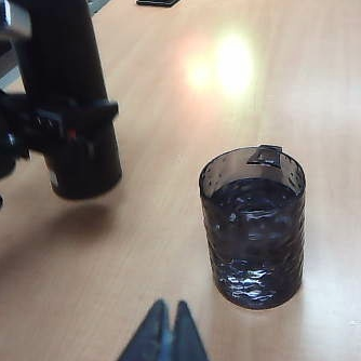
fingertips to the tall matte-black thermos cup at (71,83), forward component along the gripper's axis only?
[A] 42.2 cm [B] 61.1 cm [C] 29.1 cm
C
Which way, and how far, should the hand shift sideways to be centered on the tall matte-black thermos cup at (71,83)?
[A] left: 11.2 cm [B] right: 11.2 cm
A
